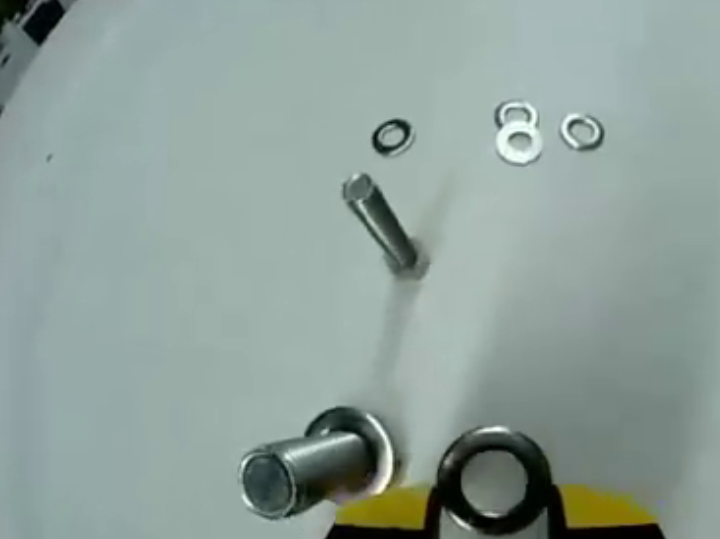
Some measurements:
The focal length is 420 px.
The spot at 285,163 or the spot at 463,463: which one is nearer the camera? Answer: The spot at 463,463
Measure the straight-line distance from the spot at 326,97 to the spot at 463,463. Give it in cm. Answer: Approx. 18.7 cm
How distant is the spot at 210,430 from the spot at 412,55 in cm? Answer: Approx. 21.1 cm
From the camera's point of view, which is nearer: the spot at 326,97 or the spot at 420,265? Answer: The spot at 420,265
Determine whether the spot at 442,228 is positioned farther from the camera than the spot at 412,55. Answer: No
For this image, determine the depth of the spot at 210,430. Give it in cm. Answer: Approx. 17.8 cm
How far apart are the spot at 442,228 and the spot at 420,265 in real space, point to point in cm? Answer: Approx. 1.8 cm
